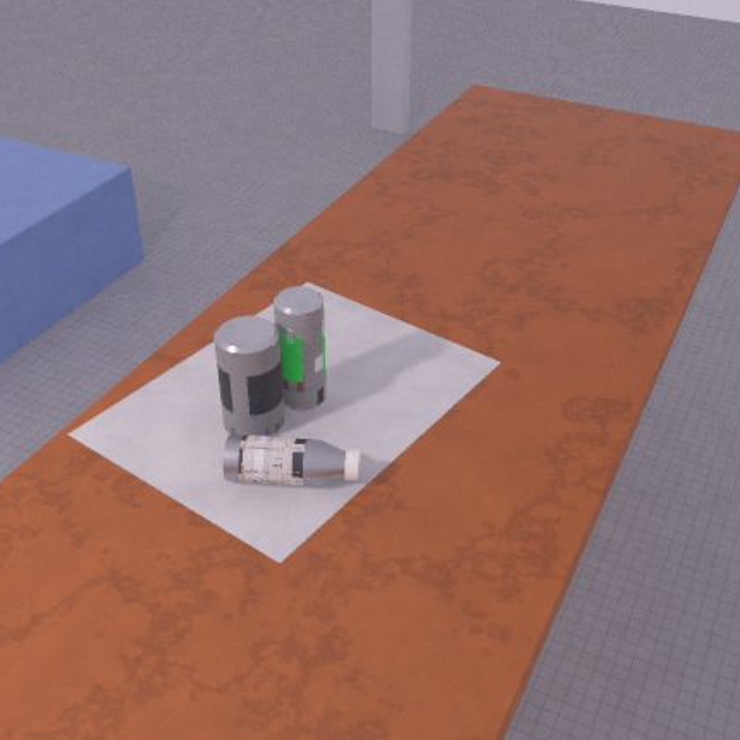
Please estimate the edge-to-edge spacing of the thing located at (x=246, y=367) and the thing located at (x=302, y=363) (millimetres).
9
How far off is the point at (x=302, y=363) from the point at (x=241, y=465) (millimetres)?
139
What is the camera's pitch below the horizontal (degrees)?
36
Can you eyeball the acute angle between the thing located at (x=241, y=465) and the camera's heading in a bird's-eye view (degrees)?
85
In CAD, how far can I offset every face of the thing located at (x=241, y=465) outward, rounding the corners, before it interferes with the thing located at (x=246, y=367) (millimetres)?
26
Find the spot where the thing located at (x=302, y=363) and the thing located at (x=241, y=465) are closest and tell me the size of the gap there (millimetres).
83
